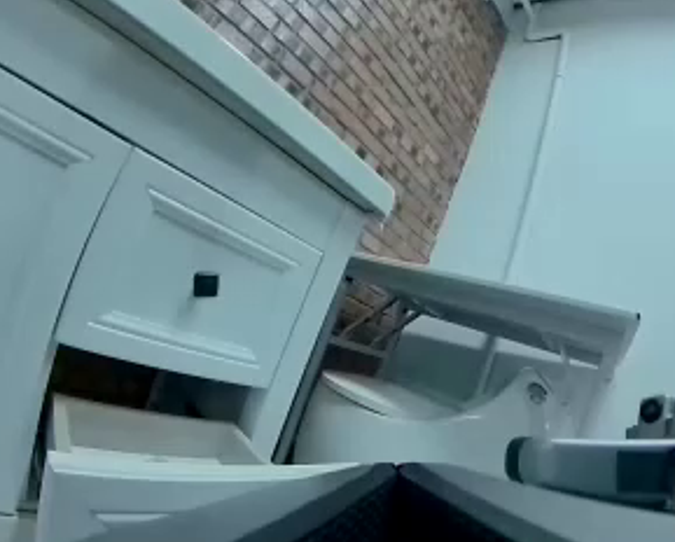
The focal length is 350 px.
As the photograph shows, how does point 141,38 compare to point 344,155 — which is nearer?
point 141,38

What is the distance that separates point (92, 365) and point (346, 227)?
0.66m

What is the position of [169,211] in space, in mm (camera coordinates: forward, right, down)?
(386, -192, -68)

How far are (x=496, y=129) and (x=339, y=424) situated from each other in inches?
53.29

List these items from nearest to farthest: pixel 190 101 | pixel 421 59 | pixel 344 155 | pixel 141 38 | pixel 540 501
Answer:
pixel 540 501 → pixel 141 38 → pixel 190 101 → pixel 344 155 → pixel 421 59

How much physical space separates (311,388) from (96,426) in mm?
557

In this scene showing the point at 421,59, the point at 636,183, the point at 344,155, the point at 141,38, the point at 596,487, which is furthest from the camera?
the point at 421,59

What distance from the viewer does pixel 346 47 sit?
1003mm

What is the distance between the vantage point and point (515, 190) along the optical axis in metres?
1.26

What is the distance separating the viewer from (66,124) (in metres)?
0.30

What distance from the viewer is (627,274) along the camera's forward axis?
902 millimetres

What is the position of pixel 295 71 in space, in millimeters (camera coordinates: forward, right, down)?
(921, -127, -560)

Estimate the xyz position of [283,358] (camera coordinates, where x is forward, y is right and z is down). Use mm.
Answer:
(515, -81, 129)

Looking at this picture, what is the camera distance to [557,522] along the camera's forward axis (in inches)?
2.21

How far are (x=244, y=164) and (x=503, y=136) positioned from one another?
132.4 centimetres

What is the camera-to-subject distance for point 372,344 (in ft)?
3.96

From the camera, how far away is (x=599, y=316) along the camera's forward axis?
1.695 ft

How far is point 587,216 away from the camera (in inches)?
41.02

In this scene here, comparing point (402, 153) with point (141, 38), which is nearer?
point (141, 38)

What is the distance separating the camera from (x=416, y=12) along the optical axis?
114.5 centimetres

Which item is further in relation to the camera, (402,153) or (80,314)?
(402,153)

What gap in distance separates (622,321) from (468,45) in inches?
55.48

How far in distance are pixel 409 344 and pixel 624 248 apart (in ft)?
2.73
